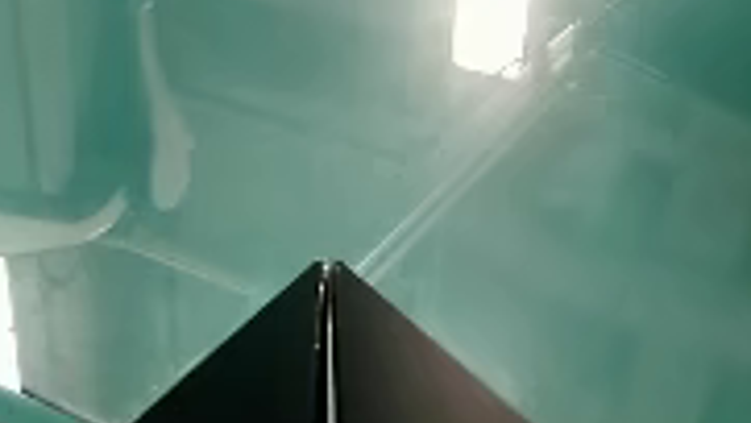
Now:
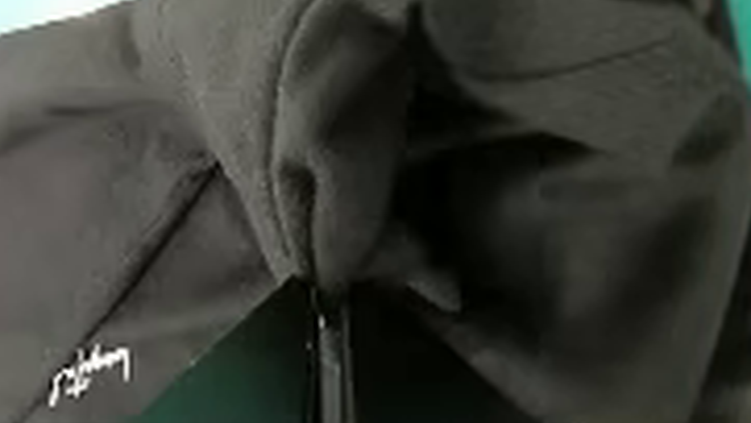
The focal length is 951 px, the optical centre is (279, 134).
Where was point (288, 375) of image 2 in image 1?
on the gripper
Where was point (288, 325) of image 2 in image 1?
on the gripper
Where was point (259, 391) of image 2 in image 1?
on the gripper
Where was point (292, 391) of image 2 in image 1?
on the gripper
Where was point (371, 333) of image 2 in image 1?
on the gripper
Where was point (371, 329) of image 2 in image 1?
on the gripper
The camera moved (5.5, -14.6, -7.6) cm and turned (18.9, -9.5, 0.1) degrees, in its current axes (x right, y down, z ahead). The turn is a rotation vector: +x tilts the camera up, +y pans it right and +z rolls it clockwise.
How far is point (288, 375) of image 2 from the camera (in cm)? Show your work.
In image 1: it moves with the camera, so can't triangulate
Depth ≈ 12.0 cm
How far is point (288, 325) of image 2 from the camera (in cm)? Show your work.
In image 1: it moves with the camera, so can't triangulate
Depth ≈ 13.6 cm
